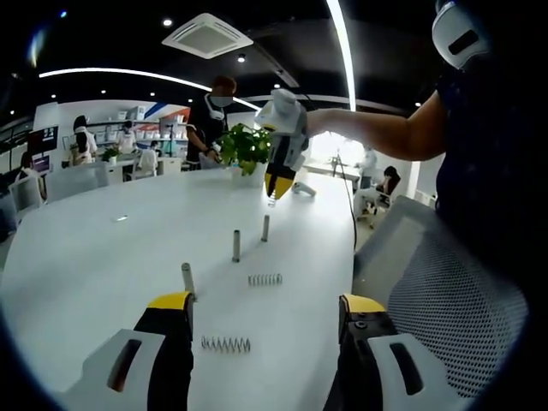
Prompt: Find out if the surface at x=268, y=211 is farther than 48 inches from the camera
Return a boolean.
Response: false

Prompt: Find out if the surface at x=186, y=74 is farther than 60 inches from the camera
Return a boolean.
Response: true

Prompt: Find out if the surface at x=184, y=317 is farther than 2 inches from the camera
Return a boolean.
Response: true

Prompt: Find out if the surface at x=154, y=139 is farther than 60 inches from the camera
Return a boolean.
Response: true

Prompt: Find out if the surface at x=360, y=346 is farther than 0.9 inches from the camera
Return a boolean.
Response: true

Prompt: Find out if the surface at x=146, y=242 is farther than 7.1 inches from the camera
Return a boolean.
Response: true

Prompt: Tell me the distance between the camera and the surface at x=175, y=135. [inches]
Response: 137.1 inches

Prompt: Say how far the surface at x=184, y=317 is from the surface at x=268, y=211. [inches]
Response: 20.3 inches

